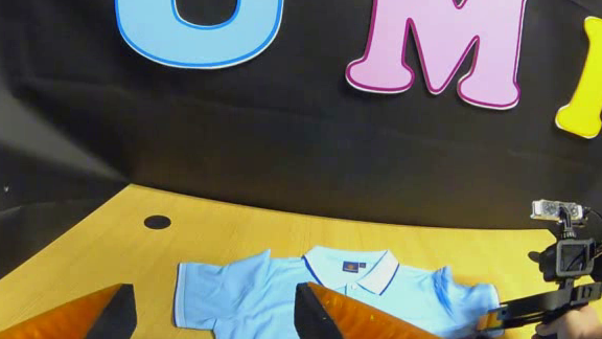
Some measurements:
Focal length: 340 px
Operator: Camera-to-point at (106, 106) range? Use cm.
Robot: 52.1 cm
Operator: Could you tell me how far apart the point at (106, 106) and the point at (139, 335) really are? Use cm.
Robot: 44.9 cm
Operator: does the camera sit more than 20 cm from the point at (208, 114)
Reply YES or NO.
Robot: YES
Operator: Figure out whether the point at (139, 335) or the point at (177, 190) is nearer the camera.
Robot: the point at (139, 335)
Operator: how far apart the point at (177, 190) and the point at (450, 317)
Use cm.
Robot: 58.0 cm
